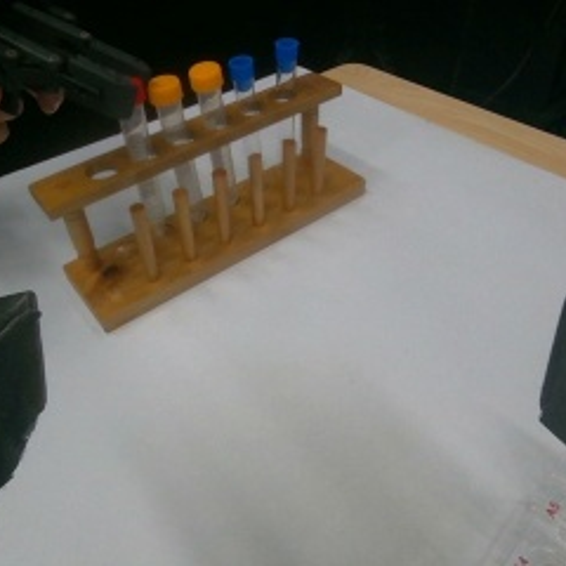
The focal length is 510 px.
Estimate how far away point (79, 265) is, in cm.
36.8
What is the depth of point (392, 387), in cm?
29.1
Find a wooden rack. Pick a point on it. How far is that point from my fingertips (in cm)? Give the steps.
Where the fingertips would meet: pixel (280, 312), depth ~ 11.2 cm
Wooden rack: pixel (128, 274), depth ~ 35.8 cm
Forward = object depth - fingertip depth = 35.8 - 11.2 = 24.6 cm
Right of the fingertips ~ -8.6 cm
Down from the fingertips ~ -1.2 cm
Total distance = sqrt(forward**2 + right**2 + down**2) = sqrt(24.6**2 + (-8.6)**2 + (-1.2)**2) = 26.1 cm
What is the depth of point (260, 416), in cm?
28.5
